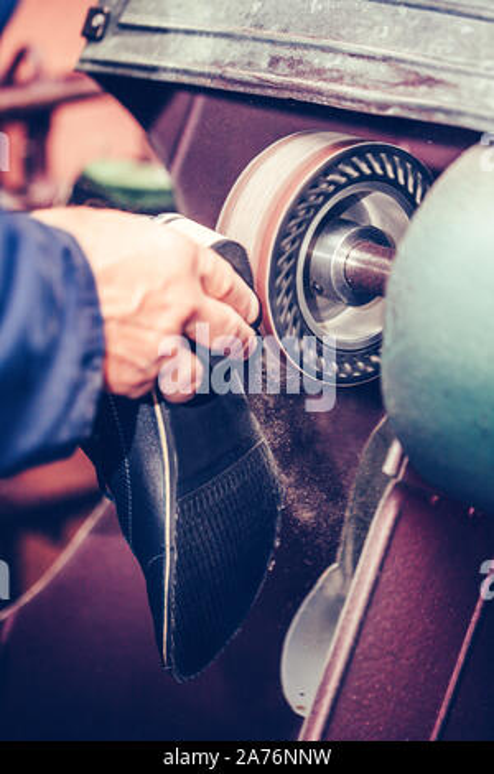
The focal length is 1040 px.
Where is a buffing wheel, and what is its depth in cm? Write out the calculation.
Position in the image: (316, 237)
Endpoints: (320, 379), (326, 132)
Size in the image = √((326 − 320)² + (379 − 132)²) = 247 px
True size ≈ 16.0 cm
Distance from the camera = focal length × true size / size in the image = 1040 × 16.0 / 247 = 67.4 cm
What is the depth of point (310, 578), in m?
0.742
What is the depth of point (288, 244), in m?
0.666
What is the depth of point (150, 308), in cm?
54.0
